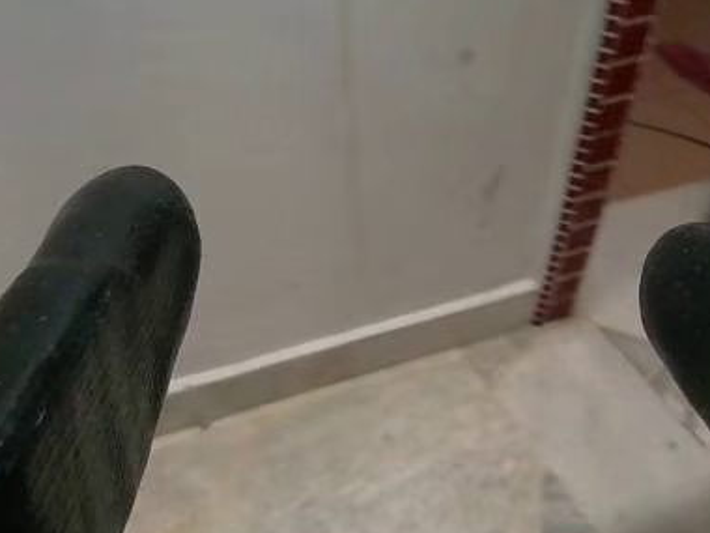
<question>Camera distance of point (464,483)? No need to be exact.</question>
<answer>About 93cm.</answer>
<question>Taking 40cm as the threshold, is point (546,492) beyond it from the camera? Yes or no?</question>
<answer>yes</answer>
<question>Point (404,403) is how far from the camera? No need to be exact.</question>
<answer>Somewhere near 100cm.</answer>
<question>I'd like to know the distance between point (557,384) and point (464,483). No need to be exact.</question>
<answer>They're about 19cm apart.</answer>
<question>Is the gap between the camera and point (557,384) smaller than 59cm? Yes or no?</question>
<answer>no</answer>
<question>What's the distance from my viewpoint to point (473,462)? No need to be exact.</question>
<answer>Looks like 94cm.</answer>
